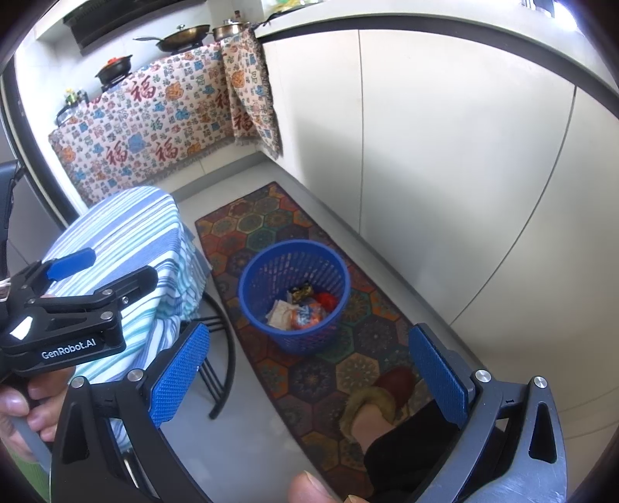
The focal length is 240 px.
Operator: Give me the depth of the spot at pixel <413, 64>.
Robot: 266 millimeters
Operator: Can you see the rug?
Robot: yes
